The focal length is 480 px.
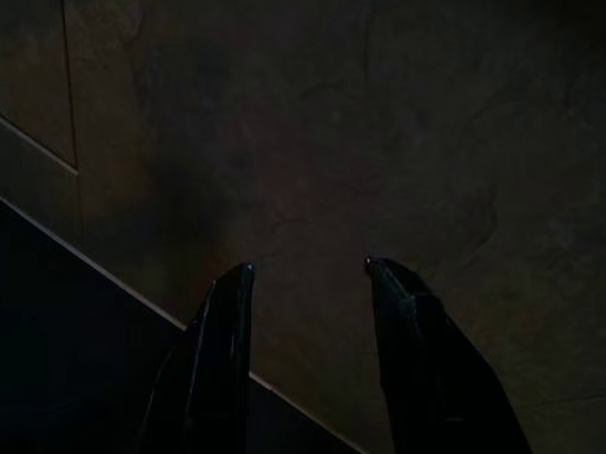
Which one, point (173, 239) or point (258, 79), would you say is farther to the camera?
point (173, 239)

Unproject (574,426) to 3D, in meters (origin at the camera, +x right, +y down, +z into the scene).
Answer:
(0.161, 0.118, 0.299)

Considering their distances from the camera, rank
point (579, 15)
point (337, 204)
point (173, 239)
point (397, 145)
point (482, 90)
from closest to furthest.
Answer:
1. point (579, 15)
2. point (482, 90)
3. point (397, 145)
4. point (337, 204)
5. point (173, 239)

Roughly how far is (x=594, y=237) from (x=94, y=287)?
1.285ft

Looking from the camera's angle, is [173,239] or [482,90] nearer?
[482,90]

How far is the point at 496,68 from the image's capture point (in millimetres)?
195

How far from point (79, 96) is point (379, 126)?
0.693ft

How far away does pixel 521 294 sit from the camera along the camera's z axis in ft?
0.844

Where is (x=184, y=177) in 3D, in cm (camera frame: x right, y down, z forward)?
(-8.0, -3.3, 31.6)

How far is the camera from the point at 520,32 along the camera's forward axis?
18.3 centimetres

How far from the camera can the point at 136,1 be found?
10.10 inches

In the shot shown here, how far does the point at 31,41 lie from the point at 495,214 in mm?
309

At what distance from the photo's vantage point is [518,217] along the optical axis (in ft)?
0.758

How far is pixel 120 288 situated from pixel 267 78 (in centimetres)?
28.2

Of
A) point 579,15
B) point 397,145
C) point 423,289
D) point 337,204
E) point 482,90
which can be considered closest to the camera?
point 423,289

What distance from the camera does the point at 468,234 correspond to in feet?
0.815

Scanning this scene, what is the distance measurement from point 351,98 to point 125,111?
15.9 cm

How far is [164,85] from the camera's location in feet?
0.920

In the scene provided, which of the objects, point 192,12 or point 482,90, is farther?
point 192,12

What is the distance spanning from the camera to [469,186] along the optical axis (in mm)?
232

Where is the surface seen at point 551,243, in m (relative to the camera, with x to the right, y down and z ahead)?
(0.116, 0.008, 0.232)

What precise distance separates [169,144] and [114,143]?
51 mm

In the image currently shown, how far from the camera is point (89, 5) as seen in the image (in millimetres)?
271
